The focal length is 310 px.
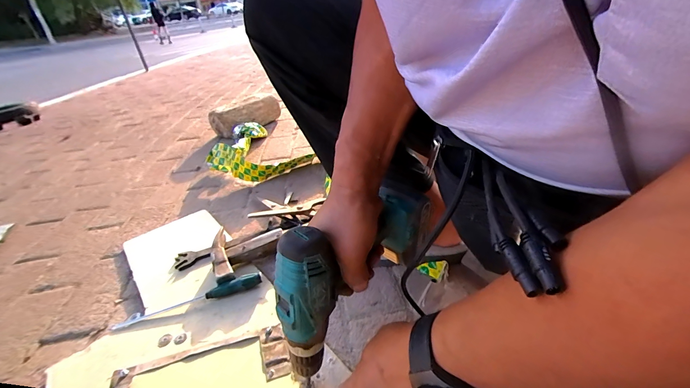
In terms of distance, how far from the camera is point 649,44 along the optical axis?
3.61 inches

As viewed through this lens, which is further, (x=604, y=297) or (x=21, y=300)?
(x=21, y=300)

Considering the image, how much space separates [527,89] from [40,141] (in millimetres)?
1949

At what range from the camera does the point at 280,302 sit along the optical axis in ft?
1.02

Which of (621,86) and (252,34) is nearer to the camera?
(621,86)

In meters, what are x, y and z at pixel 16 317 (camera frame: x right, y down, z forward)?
(-0.585, 0.219, 0.558)

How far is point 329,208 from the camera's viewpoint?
1.061 ft

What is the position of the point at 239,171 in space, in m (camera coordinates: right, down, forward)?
(-0.298, -0.064, 0.886)

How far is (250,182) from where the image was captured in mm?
906

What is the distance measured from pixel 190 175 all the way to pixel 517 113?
1.00 meters

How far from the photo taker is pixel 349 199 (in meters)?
0.32

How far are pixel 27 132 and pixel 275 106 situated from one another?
1.28 meters

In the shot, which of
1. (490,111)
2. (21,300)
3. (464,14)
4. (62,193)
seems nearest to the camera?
(464,14)

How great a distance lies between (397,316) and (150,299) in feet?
1.40

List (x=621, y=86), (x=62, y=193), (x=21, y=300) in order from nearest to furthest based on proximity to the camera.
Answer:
(x=621, y=86), (x=21, y=300), (x=62, y=193)

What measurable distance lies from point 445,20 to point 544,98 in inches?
2.61

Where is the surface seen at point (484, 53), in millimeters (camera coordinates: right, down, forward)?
(66, -67, 150)

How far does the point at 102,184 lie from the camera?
98.0 cm

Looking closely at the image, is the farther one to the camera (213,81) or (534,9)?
(213,81)

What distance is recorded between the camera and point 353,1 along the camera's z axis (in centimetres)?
38.4

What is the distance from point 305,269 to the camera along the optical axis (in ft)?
0.93

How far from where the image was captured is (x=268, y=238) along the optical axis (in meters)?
0.61
